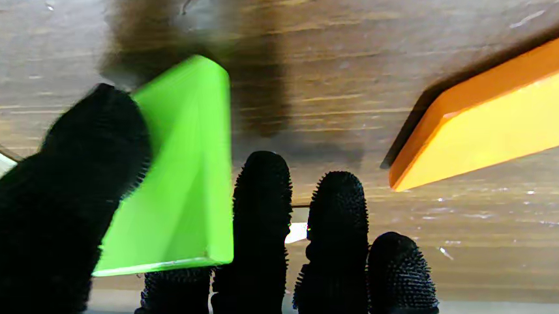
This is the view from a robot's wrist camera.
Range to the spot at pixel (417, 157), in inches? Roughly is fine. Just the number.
5

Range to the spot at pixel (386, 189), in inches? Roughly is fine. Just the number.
6

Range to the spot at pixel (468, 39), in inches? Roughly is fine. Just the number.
3

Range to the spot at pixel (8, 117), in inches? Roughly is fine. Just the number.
4

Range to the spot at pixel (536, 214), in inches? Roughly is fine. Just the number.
7

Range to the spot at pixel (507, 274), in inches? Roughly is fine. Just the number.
12

